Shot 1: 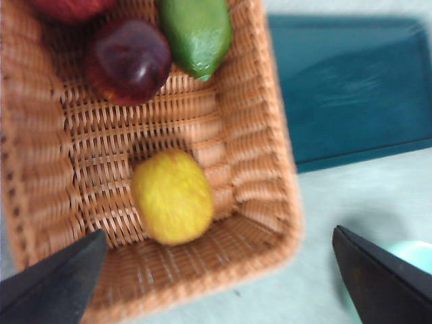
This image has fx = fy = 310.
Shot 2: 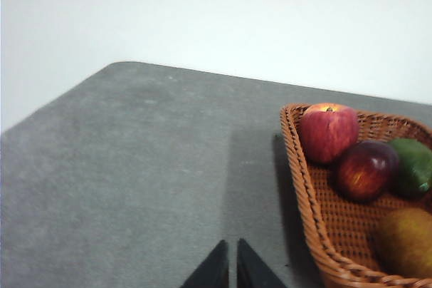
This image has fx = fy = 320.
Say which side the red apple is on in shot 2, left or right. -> right
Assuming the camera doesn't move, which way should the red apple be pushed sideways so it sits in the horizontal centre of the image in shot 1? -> right
